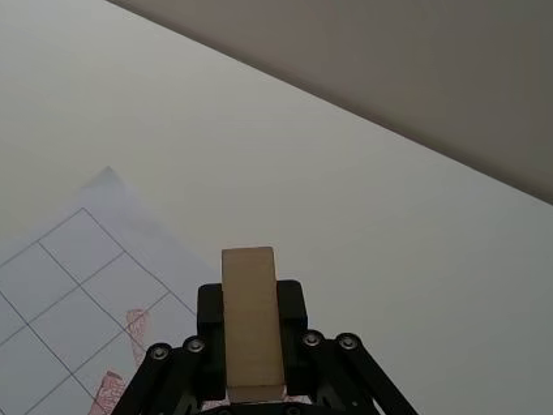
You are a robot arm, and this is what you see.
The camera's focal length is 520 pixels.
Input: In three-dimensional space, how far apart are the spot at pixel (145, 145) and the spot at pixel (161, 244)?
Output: Best guess: 0.08m.
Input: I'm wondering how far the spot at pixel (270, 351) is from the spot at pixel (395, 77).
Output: roughly 0.27m
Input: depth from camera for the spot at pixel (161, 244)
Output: 0.30m or so.
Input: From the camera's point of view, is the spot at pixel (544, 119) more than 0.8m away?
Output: No.
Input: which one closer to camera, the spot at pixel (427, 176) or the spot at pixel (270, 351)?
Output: The nearer one is the spot at pixel (270, 351).
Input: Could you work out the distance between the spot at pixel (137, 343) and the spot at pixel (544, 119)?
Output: I'd say 0.28m.
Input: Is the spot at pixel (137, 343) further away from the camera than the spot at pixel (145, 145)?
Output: No.
